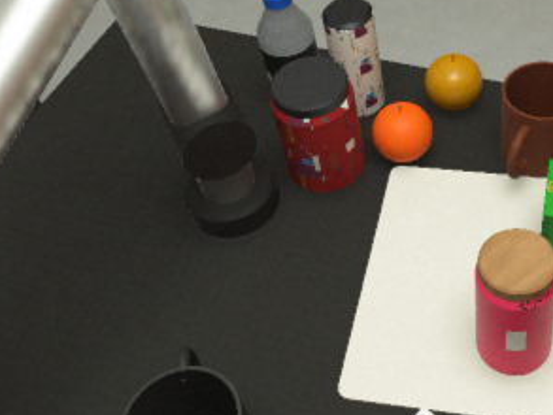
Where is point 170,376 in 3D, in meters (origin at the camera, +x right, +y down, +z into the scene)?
(-0.079, 0.130, 0.662)

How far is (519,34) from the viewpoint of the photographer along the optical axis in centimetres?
203.4

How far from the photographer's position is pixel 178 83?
704mm

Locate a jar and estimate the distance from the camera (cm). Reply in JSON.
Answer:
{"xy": [516, 300], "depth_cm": 59.6}

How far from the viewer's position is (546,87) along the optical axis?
32.19 inches

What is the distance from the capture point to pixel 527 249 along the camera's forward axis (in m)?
0.61

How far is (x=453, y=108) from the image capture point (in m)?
0.88

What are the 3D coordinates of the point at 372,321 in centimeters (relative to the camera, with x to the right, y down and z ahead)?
(8.9, 10.5, 75.1)

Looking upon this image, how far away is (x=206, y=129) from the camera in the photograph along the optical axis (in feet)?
2.41

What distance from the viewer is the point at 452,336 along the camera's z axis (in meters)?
0.72

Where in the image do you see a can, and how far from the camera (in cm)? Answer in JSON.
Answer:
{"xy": [355, 49], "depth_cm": 83.8}

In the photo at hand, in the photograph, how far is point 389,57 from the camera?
2.07 m
